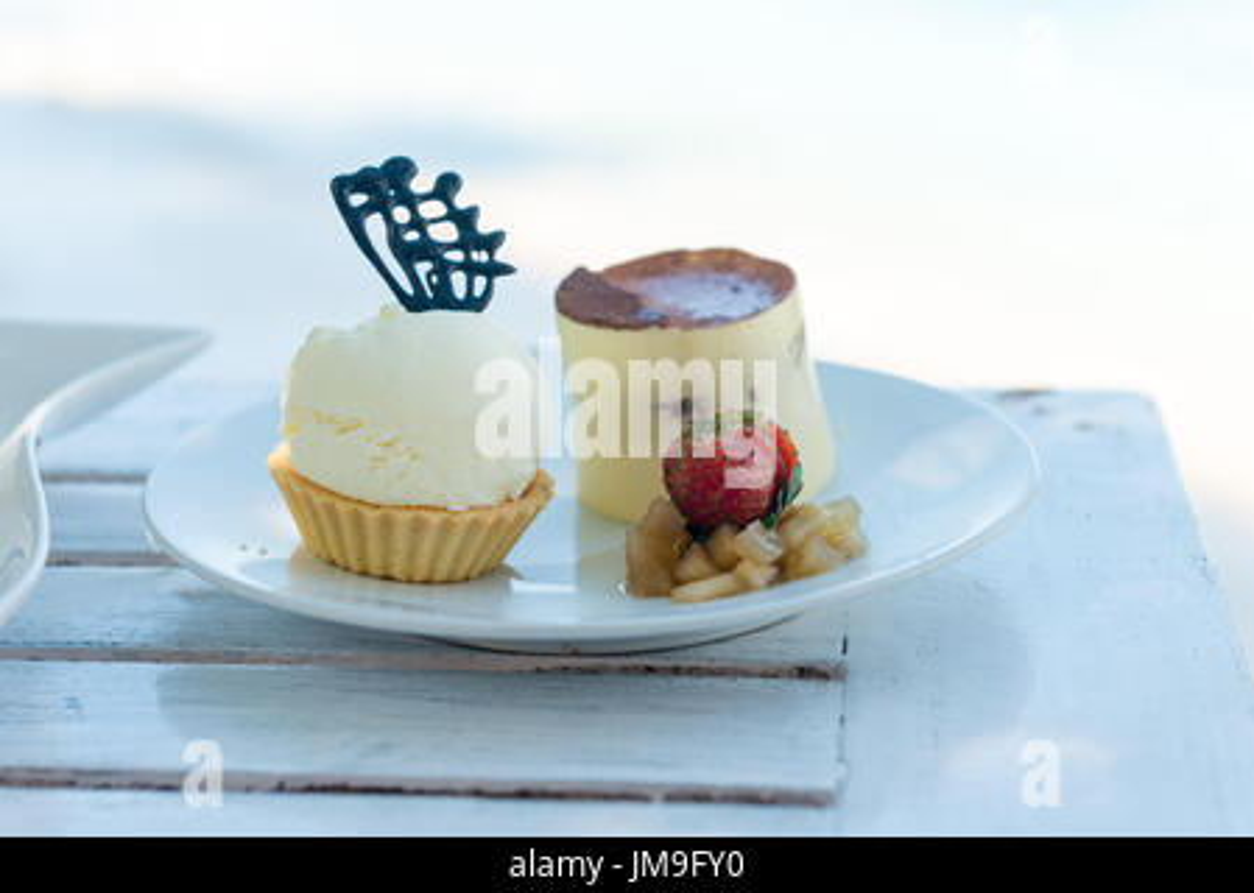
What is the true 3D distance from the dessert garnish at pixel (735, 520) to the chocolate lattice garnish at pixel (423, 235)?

10.9 cm

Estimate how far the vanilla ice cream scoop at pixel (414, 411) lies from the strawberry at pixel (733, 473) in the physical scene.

7.9 cm

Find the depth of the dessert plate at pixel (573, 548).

70.7 cm

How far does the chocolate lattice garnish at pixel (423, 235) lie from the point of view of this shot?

67.6 cm

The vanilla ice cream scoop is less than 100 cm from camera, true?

Yes

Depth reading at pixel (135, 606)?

67.5 cm

